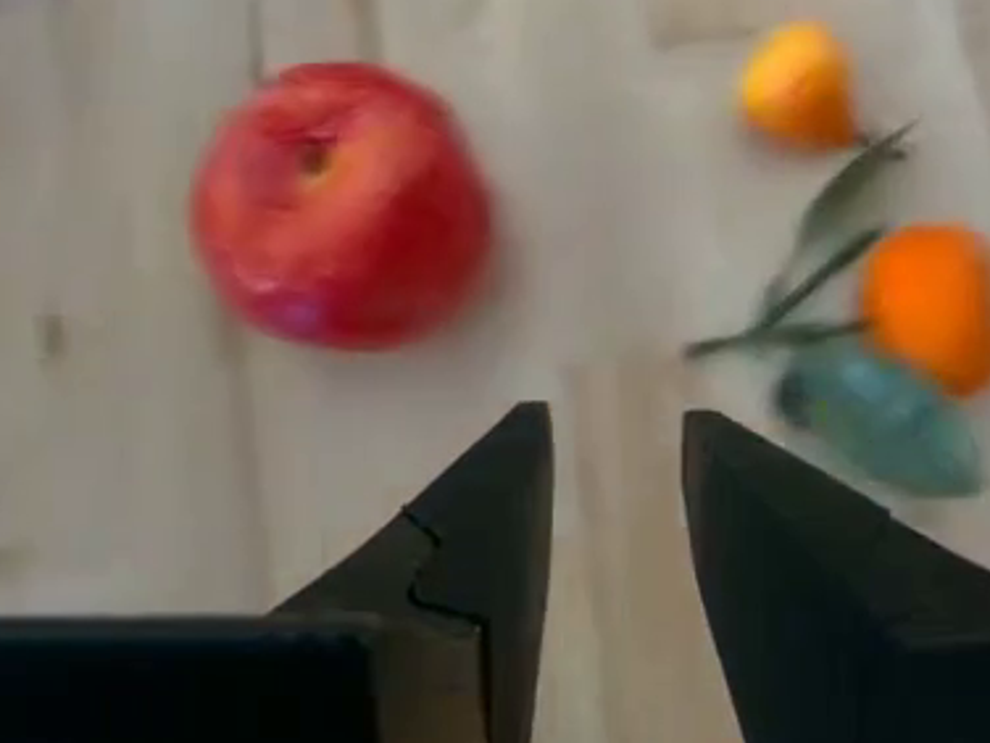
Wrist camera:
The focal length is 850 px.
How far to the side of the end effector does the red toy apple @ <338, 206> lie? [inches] 2.3 in to the left, roughly.
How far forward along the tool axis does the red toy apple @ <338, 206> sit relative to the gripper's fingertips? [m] It's 0.100 m.
